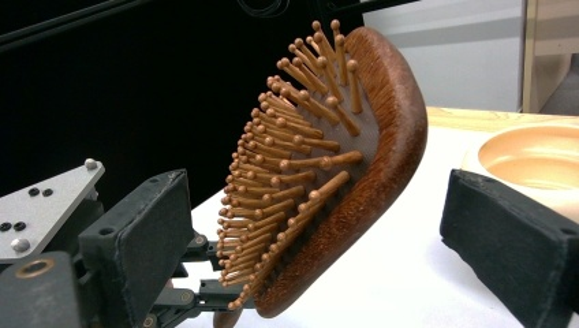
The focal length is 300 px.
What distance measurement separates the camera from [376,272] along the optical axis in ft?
0.91

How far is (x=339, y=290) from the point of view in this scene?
10.86 inches

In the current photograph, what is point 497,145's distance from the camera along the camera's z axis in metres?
0.23

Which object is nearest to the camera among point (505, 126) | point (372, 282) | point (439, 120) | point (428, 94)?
point (372, 282)

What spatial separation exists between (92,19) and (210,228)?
0.94m

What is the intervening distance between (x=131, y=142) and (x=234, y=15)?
0.69 metres

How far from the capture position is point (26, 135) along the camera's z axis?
95.1cm

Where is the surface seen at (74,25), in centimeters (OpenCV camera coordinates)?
(-68.0, -43.9, 93.5)

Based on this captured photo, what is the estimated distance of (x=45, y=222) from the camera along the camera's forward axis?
0.476 ft

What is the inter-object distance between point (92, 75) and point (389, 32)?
4.354ft

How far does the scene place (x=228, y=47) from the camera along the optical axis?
1303 millimetres

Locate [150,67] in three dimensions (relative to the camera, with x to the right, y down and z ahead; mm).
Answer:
(-523, -364, 1122)

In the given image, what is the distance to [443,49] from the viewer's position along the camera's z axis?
4.403ft

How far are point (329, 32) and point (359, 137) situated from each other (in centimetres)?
146.0

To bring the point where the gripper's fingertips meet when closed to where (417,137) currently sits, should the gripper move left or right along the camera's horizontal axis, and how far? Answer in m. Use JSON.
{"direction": "right", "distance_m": 0.024}

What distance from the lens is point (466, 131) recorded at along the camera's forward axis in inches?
16.09

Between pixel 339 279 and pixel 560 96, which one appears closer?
pixel 339 279

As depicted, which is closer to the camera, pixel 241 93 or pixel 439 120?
pixel 439 120

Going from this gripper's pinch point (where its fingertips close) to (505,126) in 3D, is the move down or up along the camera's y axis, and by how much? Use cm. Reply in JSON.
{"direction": "up", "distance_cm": 5.9}

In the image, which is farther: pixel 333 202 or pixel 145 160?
pixel 145 160

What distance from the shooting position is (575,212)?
0.17 m

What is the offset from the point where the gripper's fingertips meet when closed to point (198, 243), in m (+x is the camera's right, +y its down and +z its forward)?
(-0.070, 0.048, 0.088)

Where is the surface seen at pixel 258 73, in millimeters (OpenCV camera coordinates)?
(-142, -432, 1415)

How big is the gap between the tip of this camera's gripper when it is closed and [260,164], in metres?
0.02

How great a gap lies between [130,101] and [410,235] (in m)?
1.12

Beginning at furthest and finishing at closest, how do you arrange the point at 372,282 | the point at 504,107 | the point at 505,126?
the point at 504,107, the point at 505,126, the point at 372,282

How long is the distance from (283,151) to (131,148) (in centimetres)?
120.0
